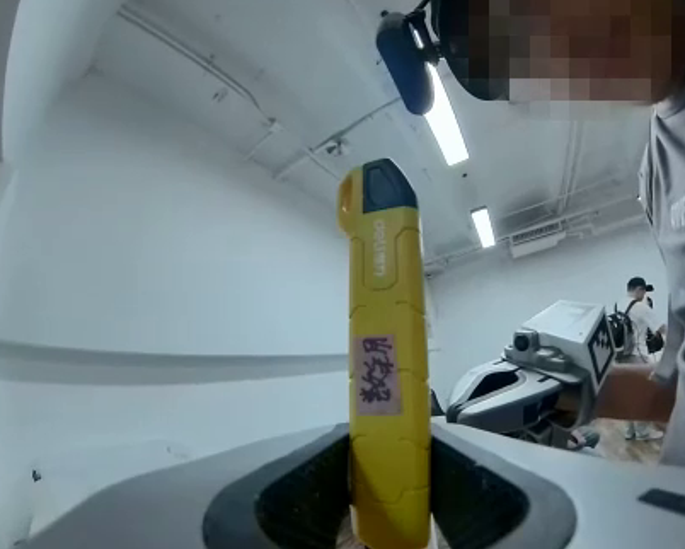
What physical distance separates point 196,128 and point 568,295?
506.4cm

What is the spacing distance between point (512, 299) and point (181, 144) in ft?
15.41

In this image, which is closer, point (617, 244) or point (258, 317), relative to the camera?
point (258, 317)

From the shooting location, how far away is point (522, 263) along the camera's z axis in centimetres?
379.2

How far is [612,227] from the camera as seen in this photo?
2.72m

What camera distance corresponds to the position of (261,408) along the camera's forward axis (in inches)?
60.85

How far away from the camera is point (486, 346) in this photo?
382.3 centimetres

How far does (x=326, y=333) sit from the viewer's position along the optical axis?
206.6 centimetres

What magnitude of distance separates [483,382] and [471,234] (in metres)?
4.24

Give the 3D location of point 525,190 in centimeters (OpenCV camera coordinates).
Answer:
(245.1, -121.7, 290.3)

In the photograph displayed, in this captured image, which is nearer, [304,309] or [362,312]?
[362,312]

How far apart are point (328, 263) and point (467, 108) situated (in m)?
1.90

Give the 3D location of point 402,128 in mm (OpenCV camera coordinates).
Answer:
(481, -1261, 2020)

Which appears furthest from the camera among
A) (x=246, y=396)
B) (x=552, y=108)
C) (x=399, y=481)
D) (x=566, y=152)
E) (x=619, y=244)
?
(x=619, y=244)

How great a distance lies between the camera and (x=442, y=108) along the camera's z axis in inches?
55.56

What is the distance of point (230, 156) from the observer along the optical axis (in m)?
1.85

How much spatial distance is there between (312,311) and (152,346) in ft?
3.83

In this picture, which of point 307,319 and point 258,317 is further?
point 307,319

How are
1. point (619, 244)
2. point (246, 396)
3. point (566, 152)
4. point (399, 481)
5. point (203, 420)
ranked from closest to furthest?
1. point (399, 481)
2. point (203, 420)
3. point (246, 396)
4. point (566, 152)
5. point (619, 244)

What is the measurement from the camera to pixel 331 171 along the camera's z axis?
2098 mm

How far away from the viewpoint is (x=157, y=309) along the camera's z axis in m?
1.14

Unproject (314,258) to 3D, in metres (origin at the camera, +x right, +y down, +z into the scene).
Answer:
(-0.247, -0.143, 2.273)

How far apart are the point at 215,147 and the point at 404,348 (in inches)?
84.49
